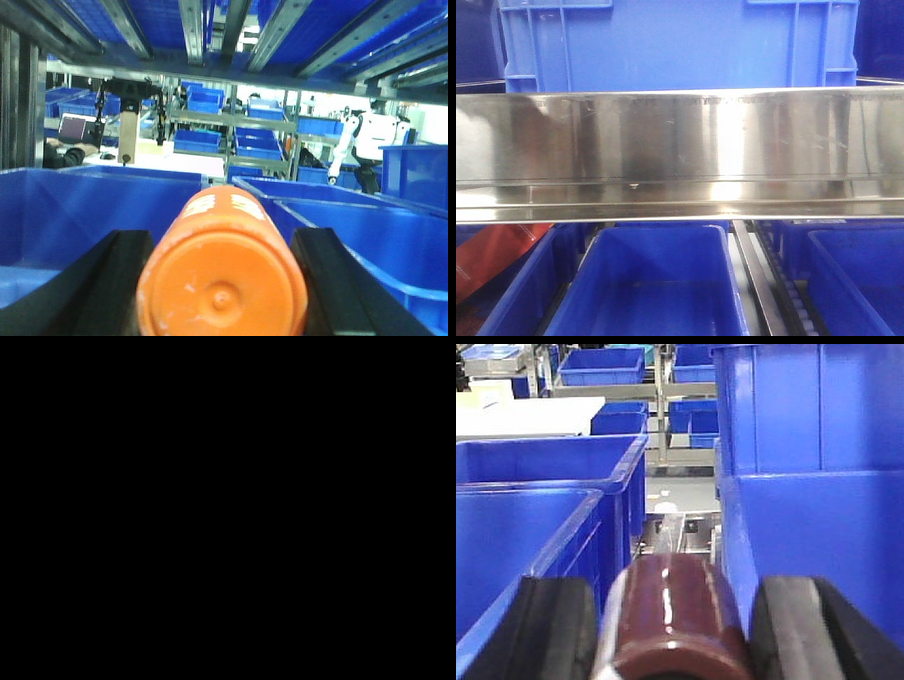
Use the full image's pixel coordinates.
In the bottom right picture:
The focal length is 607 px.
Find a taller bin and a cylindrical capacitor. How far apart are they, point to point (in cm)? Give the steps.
Taller bin: pixel (882, 388), depth: about 59.4 cm
Cylindrical capacitor: pixel (674, 611), depth: about 10.5 cm
Gap in the image plane: about 22.9 cm
Depth gap = 59.4 - 10.5 = 48.9 cm
Distance = sqrt(gap in the image plane^2 + depth gap^2) = sqrt(22.9^2 + 48.9^2) = 54.0 cm
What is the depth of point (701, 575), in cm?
12.3
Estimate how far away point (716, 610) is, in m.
0.109
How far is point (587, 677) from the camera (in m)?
0.094
